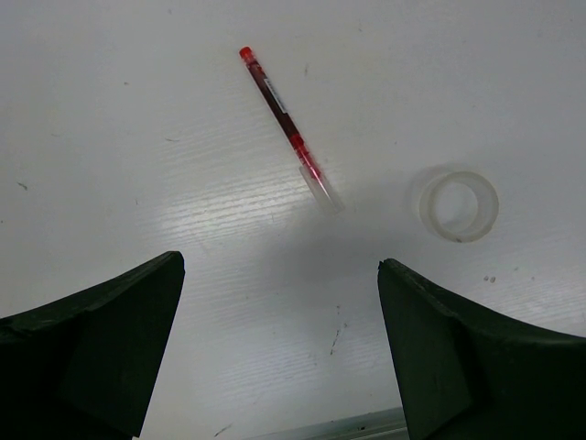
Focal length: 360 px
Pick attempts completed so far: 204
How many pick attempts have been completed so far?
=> 204 pick attempts
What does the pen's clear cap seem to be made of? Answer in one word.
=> Plastic
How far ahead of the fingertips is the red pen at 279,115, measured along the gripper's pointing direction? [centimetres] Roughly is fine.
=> 15 centimetres
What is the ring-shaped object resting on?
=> It is resting on a white, scuffed flat surface.
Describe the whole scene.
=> A red pen with a clear cap and a pale, translucent ring lie apart on a white surface with small dark scuffs. Two dark gripper fingers reach in from the lower left and lower right, with nothing held between them.
